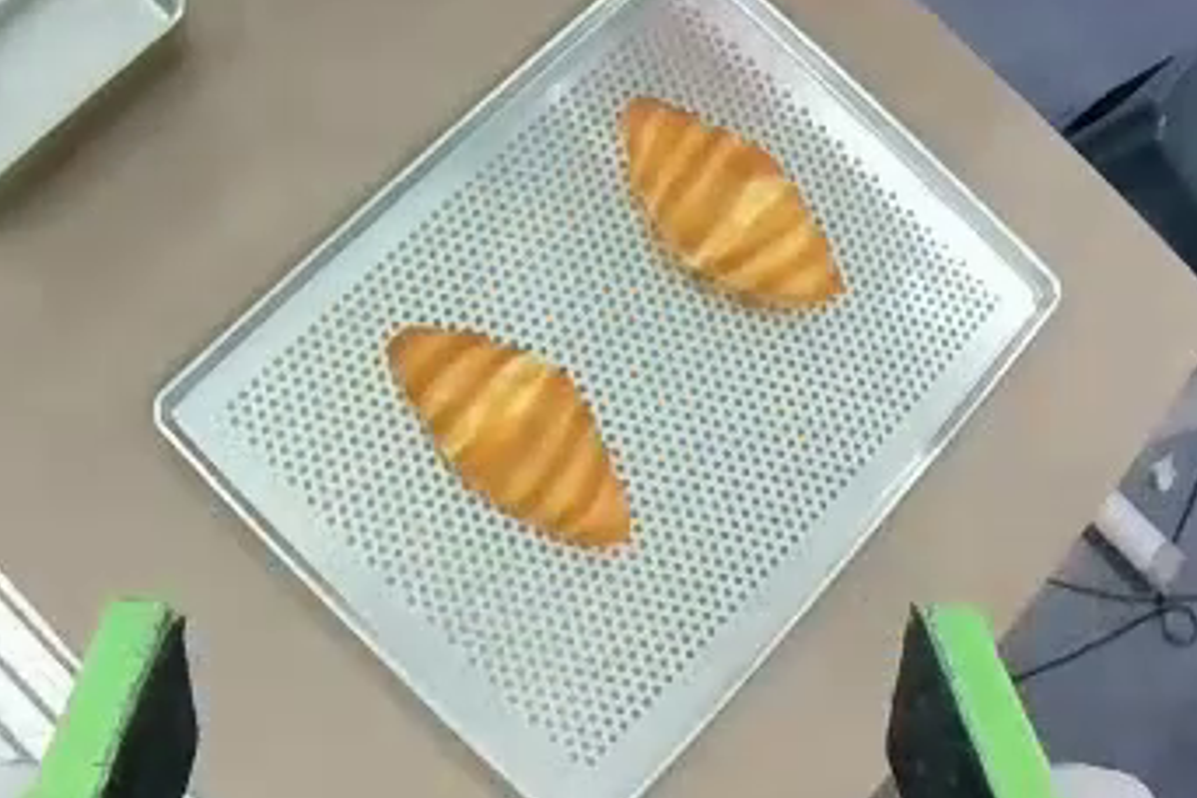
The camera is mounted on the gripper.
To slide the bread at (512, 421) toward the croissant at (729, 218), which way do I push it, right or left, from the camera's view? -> right
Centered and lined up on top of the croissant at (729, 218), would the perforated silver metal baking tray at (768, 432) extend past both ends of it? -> yes
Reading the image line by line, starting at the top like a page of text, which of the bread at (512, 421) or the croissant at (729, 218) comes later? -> the bread
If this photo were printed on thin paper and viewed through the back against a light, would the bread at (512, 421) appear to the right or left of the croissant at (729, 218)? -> right
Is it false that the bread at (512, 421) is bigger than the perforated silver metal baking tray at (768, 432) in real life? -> yes
